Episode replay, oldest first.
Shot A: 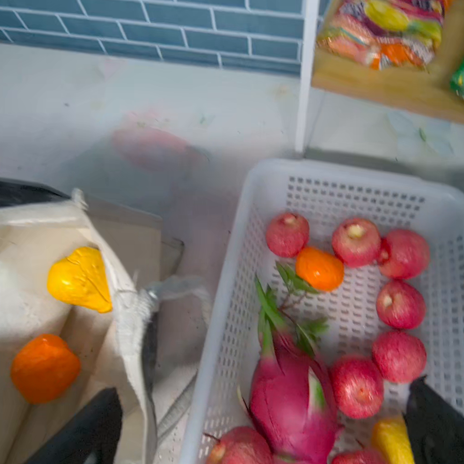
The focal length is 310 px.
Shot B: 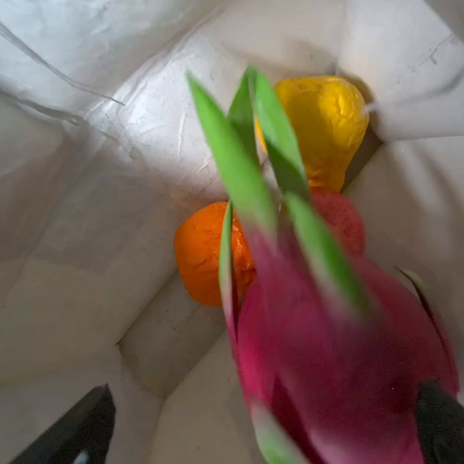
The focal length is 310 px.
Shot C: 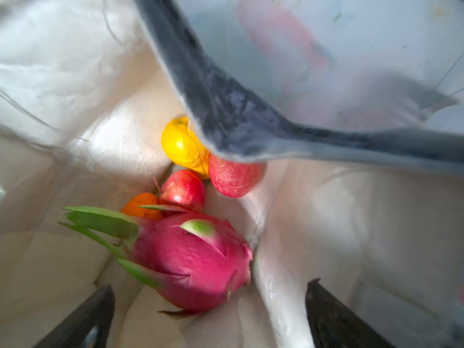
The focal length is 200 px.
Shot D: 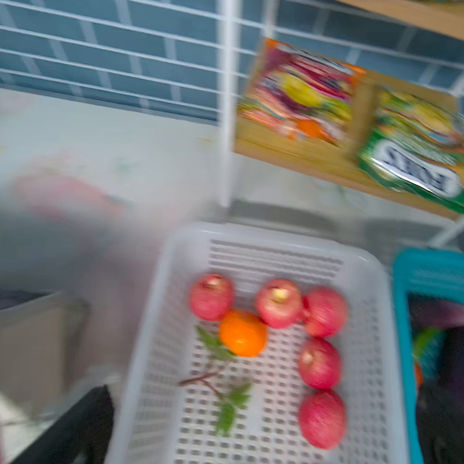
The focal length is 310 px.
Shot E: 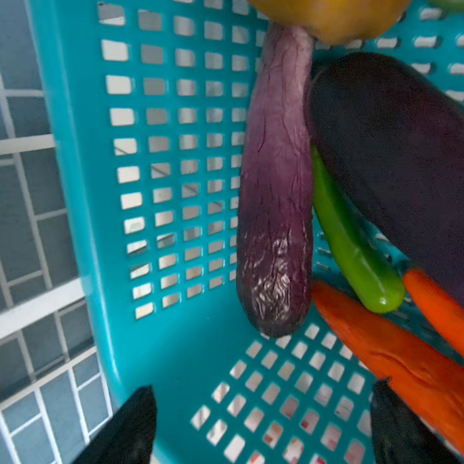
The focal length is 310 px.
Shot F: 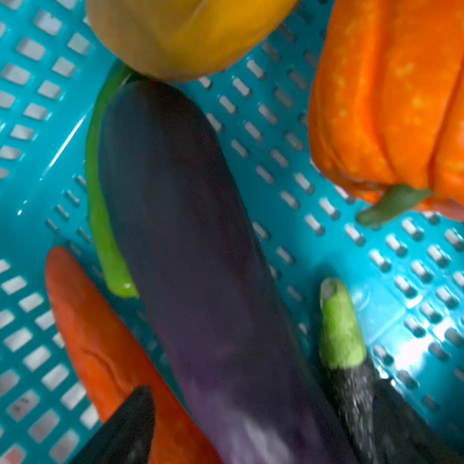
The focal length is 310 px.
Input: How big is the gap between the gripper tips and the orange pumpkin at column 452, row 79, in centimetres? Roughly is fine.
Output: 9 cm
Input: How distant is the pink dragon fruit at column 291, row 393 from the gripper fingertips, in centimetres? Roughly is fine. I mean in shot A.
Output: 22 cm
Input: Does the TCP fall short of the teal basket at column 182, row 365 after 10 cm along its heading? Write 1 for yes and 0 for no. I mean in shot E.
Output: 0
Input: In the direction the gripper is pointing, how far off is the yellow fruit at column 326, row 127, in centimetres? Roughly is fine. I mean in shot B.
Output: 11 cm
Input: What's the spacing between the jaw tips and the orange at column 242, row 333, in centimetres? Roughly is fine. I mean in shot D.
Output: 27 cm
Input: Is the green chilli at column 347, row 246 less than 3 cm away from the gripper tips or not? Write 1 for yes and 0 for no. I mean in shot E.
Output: 0
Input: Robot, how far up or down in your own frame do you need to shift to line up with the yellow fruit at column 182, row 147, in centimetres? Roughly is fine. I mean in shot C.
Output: Up: 2 cm
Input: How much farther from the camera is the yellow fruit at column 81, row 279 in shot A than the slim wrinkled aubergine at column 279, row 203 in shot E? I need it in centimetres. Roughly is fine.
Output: 21 cm
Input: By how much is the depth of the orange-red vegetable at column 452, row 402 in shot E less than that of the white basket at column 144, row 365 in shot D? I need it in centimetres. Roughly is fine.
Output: 17 cm
